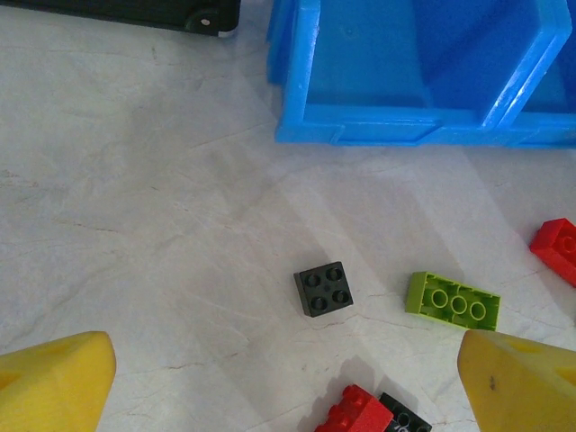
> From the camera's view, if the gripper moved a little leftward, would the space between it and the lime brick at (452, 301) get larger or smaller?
larger
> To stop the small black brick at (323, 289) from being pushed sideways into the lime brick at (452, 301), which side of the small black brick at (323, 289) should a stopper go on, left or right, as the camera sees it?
right
